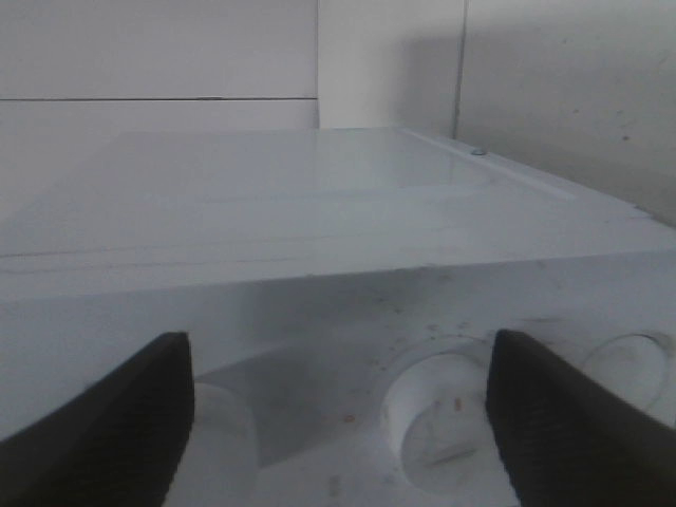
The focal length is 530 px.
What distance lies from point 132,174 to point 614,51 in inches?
8.79

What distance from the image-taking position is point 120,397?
8.7cm

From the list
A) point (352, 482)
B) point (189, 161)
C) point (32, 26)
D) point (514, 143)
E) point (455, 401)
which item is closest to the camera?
point (455, 401)

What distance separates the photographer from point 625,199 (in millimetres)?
230

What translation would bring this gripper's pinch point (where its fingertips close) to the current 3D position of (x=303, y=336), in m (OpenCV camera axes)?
(-0.010, -0.003, 0.024)

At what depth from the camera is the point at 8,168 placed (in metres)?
0.888

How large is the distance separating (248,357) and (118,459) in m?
0.059

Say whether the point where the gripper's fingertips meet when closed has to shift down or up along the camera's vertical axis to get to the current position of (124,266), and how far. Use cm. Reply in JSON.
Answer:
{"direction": "up", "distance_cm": 2.2}

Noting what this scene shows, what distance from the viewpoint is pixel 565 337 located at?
0.535 ft

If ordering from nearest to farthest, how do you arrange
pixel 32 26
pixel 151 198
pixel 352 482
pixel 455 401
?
pixel 455 401 → pixel 352 482 → pixel 151 198 → pixel 32 26

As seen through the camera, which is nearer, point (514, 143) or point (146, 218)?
point (146, 218)

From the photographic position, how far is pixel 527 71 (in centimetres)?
30.1

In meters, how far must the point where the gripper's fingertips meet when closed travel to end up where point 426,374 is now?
0.038

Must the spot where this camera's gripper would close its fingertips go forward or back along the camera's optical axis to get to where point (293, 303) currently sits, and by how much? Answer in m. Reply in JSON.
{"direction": "forward", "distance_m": 0.020}

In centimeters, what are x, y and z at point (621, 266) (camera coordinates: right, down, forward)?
(8.5, 1.0, 16.0)

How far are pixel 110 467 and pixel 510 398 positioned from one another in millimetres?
74

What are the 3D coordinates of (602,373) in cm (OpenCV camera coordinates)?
(8.5, 4.5, 17.1)

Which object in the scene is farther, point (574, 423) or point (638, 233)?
point (638, 233)

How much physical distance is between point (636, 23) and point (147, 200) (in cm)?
21.1

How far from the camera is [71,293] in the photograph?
129mm

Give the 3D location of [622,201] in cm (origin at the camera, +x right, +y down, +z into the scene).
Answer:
(11.5, -1.3, 21.4)

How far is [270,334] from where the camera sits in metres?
0.142

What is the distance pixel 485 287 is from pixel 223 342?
0.245 ft

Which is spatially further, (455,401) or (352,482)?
(352,482)

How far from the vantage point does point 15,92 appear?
843 millimetres

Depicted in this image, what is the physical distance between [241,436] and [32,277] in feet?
0.216

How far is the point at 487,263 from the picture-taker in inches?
5.88
